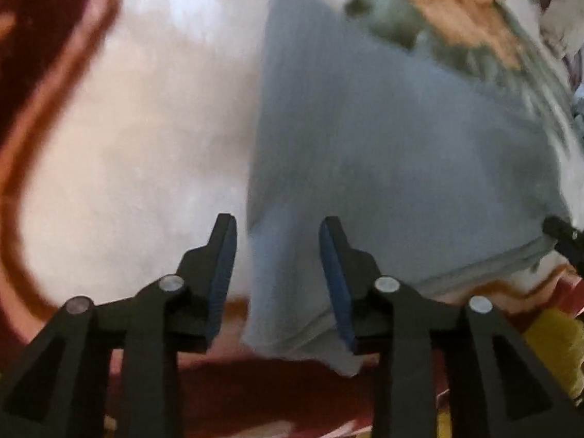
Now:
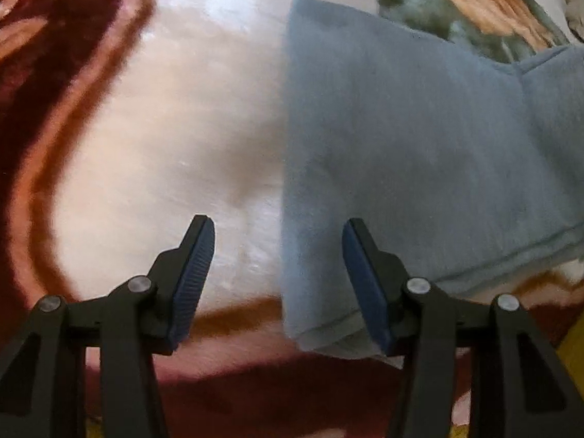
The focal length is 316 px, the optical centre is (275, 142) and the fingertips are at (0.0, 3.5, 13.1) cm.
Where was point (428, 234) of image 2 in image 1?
[389, 237]
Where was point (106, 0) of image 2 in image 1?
out of view
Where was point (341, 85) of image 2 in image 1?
[309, 92]
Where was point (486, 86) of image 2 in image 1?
[445, 99]
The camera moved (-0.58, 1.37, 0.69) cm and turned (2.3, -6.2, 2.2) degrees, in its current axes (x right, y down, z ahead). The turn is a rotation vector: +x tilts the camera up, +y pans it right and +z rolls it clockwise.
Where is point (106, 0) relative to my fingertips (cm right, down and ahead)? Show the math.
In image 1: out of view, so can't triangulate
Estimated depth ≈ 20.2 cm
Right of the camera ≈ -13.1 cm
Down from the camera ≈ -11.1 cm
Offset = (right, down, depth) − fingertips = (-13.1, -11.1, 20.2) − (0.0, 3.5, 13.1) = (-13.1, -14.6, 7.1) cm
Between the fingers? no
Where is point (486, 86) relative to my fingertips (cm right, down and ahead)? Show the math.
In image 1: (445, 99)
Lens distortion: too large to triangulate
Estimated depth ≈ 20.7 cm
Right of the camera ≈ 16.7 cm
Down from the camera ≈ -4.4 cm
Offset = (right, down, depth) − fingertips = (16.7, -4.4, 20.7) − (0.0, 3.5, 13.1) = (16.7, -7.9, 7.6) cm
Between the fingers? no
